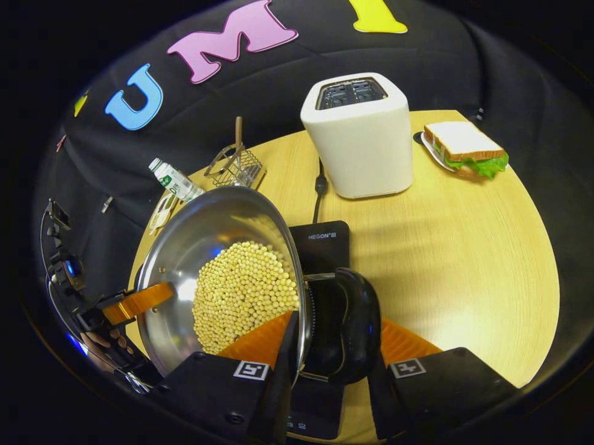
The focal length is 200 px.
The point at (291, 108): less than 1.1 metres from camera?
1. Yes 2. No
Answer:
1
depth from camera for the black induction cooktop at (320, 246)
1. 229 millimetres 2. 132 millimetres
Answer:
1
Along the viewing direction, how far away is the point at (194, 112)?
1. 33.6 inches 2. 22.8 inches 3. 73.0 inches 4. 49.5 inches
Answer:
2
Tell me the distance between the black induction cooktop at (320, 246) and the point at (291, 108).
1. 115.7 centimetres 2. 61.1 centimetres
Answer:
2
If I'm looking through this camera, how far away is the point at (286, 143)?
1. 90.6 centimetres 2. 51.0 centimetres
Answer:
2
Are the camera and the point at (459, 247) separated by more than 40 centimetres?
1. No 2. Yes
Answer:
1
